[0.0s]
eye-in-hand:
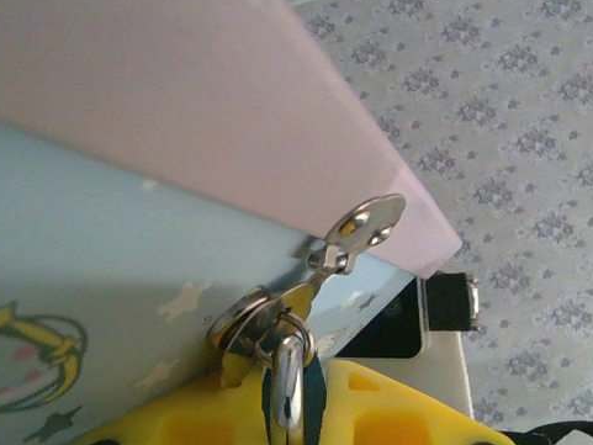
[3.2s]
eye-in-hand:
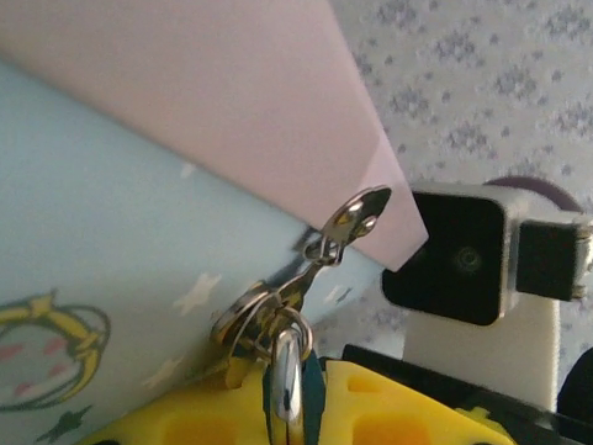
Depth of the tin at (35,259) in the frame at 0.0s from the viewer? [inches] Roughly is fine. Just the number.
2

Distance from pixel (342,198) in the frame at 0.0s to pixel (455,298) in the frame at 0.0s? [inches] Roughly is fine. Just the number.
6

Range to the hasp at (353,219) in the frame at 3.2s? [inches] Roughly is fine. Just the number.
3

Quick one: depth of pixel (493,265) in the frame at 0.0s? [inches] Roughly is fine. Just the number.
26

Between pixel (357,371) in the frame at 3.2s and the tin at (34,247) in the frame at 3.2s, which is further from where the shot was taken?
pixel (357,371) in the frame at 3.2s

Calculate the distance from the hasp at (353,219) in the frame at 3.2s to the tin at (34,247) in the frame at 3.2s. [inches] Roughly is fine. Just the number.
2

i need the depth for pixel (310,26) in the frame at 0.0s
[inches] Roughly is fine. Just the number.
29

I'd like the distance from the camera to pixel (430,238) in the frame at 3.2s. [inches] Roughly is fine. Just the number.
6

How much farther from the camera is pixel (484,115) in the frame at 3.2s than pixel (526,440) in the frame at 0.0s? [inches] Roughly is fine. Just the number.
18

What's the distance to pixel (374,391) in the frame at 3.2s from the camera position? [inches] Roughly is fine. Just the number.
3

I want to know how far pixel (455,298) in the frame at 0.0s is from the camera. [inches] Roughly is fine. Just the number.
8

